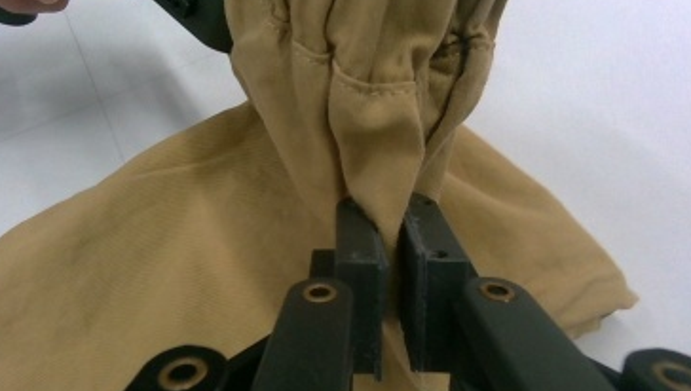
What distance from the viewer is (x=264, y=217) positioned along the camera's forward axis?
7.01 inches

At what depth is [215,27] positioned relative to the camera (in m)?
0.145

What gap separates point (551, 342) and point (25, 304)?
0.195m

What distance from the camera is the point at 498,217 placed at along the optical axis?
0.171 m

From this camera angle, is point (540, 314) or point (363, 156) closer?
point (540, 314)

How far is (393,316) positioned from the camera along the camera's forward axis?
9.4cm

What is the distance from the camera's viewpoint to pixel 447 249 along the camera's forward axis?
8.1cm

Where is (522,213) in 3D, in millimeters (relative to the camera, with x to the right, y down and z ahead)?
(75, 8, 174)

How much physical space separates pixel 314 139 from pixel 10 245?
0.552 ft

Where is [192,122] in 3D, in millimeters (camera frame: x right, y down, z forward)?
(-88, -42, 238)

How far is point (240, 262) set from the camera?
0.550 ft

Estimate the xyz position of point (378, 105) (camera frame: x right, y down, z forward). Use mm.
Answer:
(7, -19, 88)

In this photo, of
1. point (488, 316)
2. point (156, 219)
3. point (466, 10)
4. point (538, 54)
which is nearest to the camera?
point (488, 316)

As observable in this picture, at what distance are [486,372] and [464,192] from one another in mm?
126

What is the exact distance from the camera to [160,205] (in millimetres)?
184

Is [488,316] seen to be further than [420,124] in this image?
No

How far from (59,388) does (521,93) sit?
0.254 meters

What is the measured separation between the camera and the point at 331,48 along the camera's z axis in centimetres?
9.2

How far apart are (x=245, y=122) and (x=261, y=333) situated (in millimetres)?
102

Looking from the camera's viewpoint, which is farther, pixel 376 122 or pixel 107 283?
pixel 107 283

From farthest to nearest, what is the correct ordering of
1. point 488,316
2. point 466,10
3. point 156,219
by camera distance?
1. point 156,219
2. point 466,10
3. point 488,316

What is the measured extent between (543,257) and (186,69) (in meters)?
0.237

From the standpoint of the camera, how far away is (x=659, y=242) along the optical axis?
0.173m
